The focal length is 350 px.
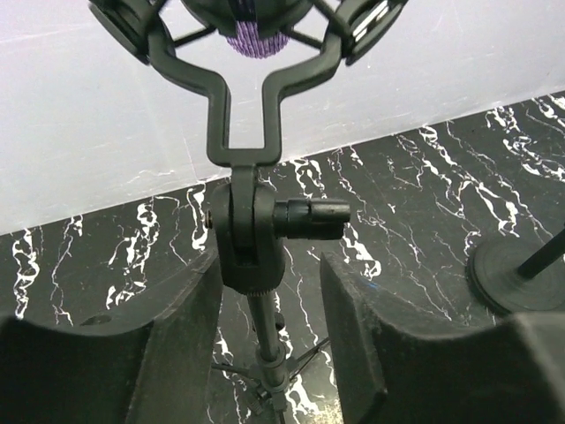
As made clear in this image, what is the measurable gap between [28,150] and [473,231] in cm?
55.4

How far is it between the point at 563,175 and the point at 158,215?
0.583 metres

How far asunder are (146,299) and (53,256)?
17.35 inches

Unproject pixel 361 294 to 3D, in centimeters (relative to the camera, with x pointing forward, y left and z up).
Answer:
(9.3, -2.3, -2.1)

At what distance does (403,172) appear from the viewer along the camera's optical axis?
1.671ft

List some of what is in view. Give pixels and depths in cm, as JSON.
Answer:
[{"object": "swivel joint", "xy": [250, 239], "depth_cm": 11.8}]

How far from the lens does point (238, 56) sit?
0.391 meters

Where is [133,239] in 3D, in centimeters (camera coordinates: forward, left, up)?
(45.8, 18.9, -3.3)

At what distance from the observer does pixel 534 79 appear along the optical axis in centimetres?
57.3

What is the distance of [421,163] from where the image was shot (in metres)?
0.518

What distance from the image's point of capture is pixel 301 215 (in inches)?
4.41

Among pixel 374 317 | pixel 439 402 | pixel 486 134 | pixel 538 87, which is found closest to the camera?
pixel 439 402

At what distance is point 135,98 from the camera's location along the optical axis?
1.279 ft

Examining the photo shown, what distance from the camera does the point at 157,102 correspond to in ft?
1.318

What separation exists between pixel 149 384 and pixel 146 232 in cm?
42.9

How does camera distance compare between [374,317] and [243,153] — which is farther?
[243,153]

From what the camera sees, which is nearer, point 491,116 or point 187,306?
point 187,306

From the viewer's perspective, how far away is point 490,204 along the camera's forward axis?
47.0cm
